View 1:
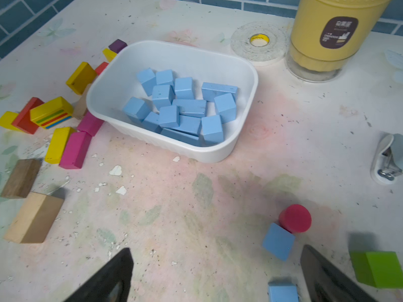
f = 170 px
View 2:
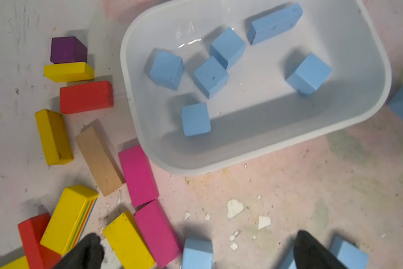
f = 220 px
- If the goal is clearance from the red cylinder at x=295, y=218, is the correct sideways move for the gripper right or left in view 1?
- left
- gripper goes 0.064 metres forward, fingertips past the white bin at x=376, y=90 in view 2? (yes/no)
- no
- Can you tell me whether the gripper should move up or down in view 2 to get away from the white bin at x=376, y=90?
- down
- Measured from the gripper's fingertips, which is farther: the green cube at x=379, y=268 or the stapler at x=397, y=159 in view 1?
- the stapler
